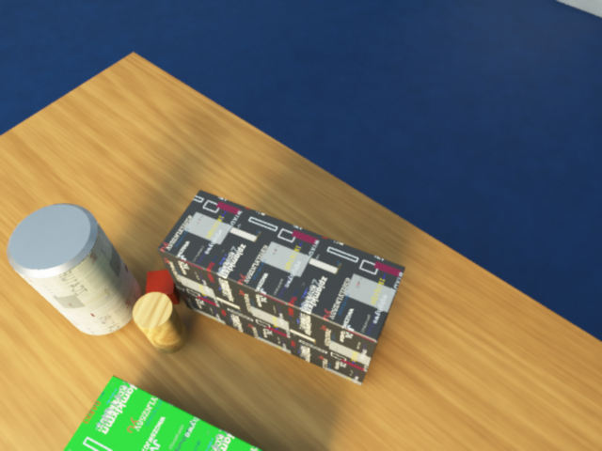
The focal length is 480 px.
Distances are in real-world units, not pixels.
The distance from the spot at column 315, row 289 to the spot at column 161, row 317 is 0.132 m.
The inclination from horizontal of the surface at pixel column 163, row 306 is 0 degrees.
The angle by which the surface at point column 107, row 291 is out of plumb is 0 degrees.
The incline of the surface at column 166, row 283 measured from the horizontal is 0 degrees.
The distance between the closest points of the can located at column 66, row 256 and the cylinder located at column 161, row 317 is 0.025 m.
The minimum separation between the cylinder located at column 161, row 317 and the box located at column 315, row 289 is 0.015 m.
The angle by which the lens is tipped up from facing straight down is 33 degrees.
